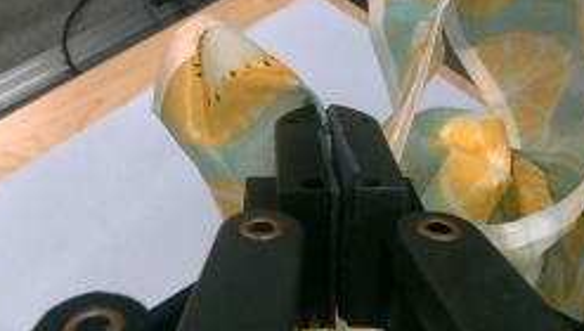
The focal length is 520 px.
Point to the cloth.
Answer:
(237, 93)

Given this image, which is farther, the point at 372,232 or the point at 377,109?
the point at 377,109

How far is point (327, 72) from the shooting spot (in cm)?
43.9

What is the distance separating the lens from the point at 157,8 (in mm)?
1429

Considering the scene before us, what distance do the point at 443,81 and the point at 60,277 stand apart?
34.5 cm

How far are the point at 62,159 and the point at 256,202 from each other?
0.298 metres

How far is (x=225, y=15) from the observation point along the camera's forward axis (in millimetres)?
489

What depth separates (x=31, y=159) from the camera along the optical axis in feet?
1.204

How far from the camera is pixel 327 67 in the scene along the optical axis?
0.443m

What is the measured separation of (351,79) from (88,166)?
0.222 metres

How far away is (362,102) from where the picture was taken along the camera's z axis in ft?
1.394

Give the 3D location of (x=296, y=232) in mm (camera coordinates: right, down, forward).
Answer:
(1, 10, 77)

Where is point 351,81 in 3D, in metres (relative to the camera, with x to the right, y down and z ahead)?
(0.050, -0.071, 0.437)

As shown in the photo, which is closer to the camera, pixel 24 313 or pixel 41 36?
pixel 24 313

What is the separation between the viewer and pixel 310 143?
0.102 meters

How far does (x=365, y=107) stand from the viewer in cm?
42.3

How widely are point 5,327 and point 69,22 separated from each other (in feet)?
4.001

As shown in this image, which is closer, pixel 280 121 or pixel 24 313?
pixel 280 121
